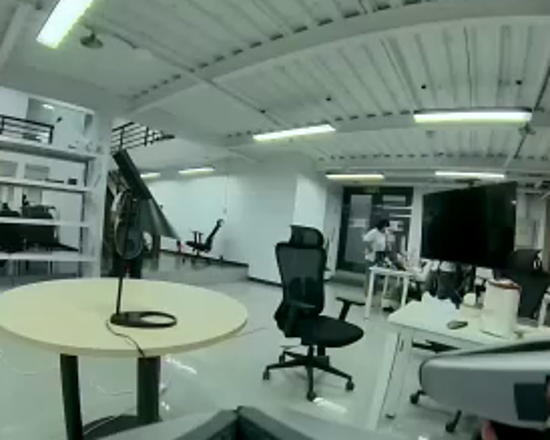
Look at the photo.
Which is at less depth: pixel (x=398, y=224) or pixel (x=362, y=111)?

pixel (x=362, y=111)

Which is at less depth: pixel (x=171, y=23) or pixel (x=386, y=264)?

pixel (x=171, y=23)

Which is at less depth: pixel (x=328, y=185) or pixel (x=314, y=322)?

pixel (x=314, y=322)

